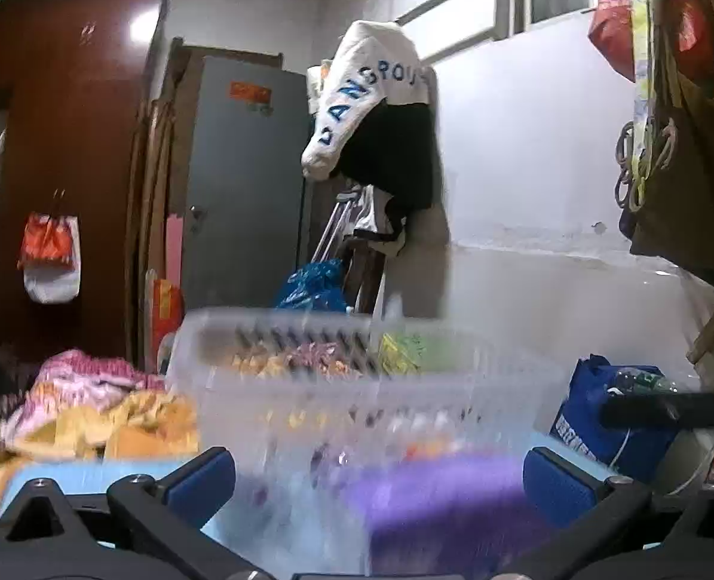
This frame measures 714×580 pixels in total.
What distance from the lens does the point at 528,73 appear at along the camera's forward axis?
1.114 meters

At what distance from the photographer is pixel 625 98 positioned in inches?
32.69

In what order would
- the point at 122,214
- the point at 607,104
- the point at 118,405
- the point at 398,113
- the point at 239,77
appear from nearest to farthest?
the point at 607,104 → the point at 118,405 → the point at 398,113 → the point at 122,214 → the point at 239,77

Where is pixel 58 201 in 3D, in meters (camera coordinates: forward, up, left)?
(1.938, 0.521, 1.575)

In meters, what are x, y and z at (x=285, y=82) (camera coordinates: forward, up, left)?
(2.662, 1.370, 0.469)

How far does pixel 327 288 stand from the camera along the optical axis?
1.849 metres

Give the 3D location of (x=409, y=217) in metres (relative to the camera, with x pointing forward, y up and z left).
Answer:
(1.649, 0.273, -0.194)

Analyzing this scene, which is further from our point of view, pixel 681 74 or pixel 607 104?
pixel 607 104

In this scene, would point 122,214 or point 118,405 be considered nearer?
point 118,405

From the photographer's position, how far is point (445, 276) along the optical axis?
1.444 meters

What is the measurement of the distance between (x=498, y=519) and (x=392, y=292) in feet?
5.110

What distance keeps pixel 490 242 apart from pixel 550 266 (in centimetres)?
24.7

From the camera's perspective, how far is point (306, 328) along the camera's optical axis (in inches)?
16.27

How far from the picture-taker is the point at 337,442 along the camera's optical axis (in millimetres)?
254

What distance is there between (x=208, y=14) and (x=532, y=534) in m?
3.367

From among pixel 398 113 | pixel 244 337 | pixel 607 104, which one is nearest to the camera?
pixel 244 337

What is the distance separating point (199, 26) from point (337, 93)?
6.799ft

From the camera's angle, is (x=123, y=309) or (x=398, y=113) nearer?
(x=398, y=113)

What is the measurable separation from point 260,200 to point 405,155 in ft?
4.966

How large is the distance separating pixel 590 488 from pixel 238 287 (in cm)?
278.2

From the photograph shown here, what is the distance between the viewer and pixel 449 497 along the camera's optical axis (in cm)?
18.7

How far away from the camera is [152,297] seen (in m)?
2.366

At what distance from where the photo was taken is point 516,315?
3.747 ft
